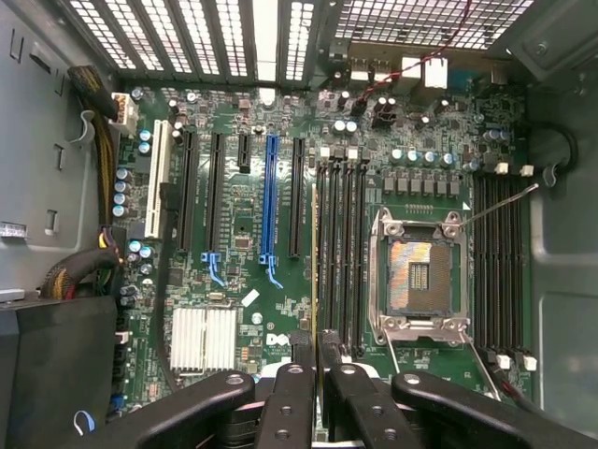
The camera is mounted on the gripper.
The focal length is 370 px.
Find the distance between the white printed logo @ (276,340) and the ribbed heat sink @ (204,339). [inches] -> 2.0 in.
the depth at pixel (184,364) (inches)? -> 10.1 in.
How far away does pixel (553,84) sit from the point where this was shot (inches)? -> 10.0 in.
